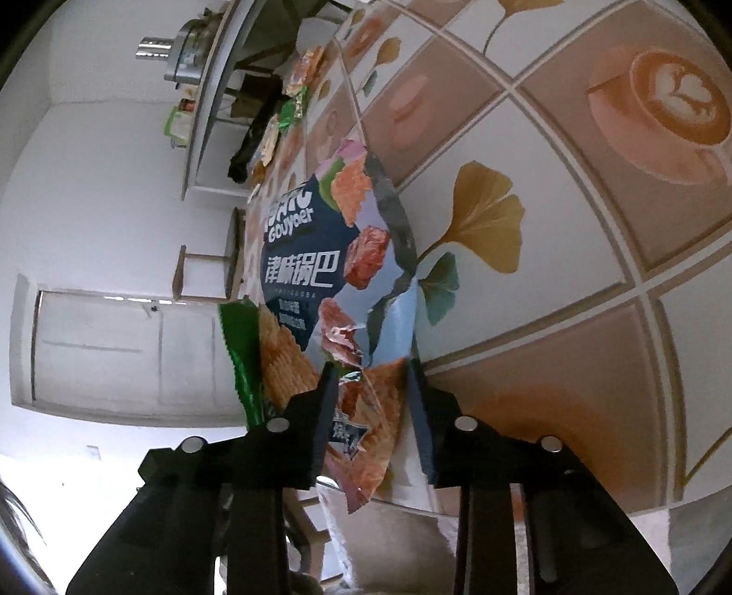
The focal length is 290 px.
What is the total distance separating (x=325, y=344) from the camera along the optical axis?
14.0 centimetres

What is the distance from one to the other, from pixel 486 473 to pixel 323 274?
10.9 centimetres

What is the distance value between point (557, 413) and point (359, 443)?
0.092 metres

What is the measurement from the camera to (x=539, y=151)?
80 mm

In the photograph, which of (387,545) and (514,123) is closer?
(514,123)

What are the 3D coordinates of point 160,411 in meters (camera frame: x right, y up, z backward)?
(-1.473, -0.802, -1.531)

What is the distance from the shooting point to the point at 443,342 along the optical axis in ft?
0.378

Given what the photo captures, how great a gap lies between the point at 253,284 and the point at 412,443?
0.397 metres

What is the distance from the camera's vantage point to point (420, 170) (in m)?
0.136

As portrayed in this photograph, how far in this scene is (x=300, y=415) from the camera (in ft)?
0.287

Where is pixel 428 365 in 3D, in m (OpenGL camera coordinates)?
(0.027, -0.030, -0.121)

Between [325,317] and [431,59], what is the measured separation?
0.173m

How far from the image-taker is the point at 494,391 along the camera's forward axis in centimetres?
9.2

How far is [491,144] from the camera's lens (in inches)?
3.90

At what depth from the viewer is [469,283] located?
0.351ft

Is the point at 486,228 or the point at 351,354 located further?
the point at 351,354

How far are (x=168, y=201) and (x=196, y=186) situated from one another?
0.663 m

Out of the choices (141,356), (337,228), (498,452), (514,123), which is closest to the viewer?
(498,452)

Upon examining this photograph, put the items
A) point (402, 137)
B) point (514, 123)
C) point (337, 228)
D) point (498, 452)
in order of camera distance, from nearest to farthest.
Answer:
1. point (498, 452)
2. point (514, 123)
3. point (337, 228)
4. point (402, 137)

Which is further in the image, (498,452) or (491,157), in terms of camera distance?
(491,157)

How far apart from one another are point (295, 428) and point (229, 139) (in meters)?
1.967

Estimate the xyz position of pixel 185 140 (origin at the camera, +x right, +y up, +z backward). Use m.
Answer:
(-0.854, 0.740, -0.996)

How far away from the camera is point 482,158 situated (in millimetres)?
103
